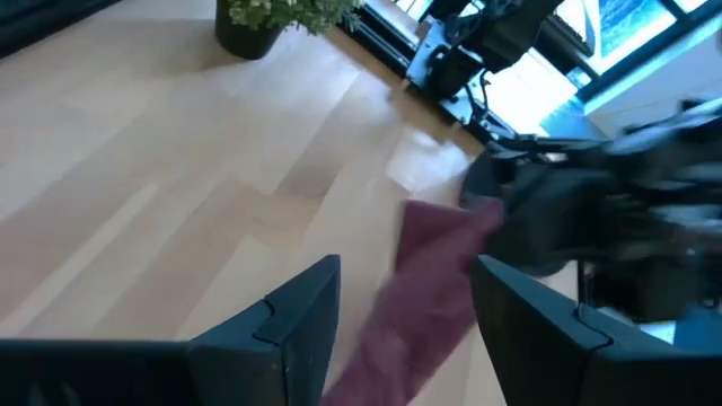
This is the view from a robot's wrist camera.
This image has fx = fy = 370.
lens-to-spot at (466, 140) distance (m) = 0.600
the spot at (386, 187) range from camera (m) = 0.460
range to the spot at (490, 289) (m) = 0.082
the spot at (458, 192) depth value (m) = 0.532
